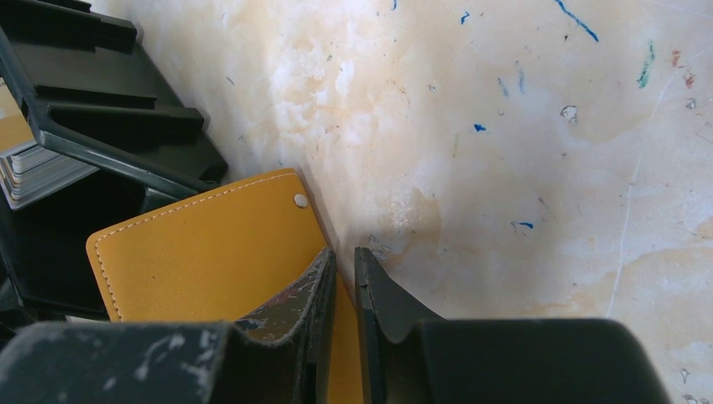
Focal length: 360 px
How far are the surface at (464, 316) and the surface at (657, 113) from each other? No need to be exact.
Answer:
84 mm
What's farther from the viewpoint: the surface at (521, 207) or the surface at (262, 308)?
Answer:
the surface at (521, 207)
The surface at (521, 207) to the surface at (262, 308), how far? No need to be exact.
Answer:
83 mm
What distance separates the surface at (657, 113) from the camera? No need to be exact.
Answer:
92 mm
does the surface at (579, 183) sit closer to the lens than the surface at (464, 316) does
Answer:
yes
Distance from camera: which is greater, the surface at (293, 183) or the surface at (213, 334)?
Answer:
the surface at (293, 183)
Work out how far the surface at (213, 334) is from the surface at (293, 183). No need to be exact.
Answer:
128 mm
